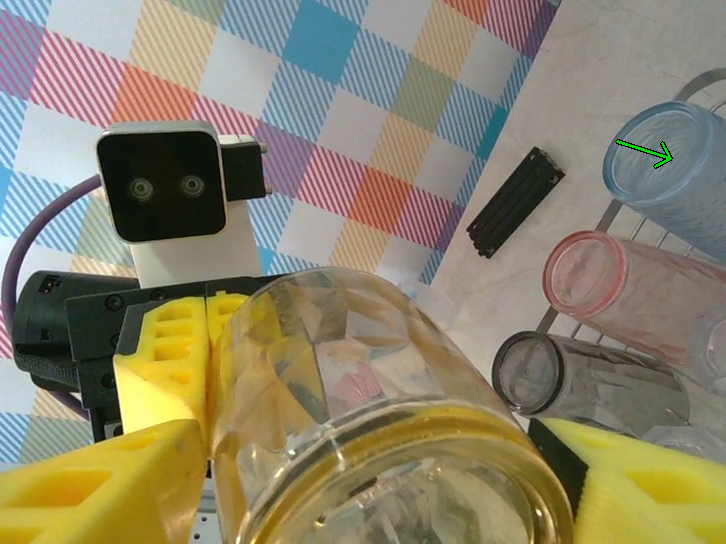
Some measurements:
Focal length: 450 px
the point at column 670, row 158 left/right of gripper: Right.
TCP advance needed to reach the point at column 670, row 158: 200 millimeters.
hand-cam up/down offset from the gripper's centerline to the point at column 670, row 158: Up: 17 millimeters.
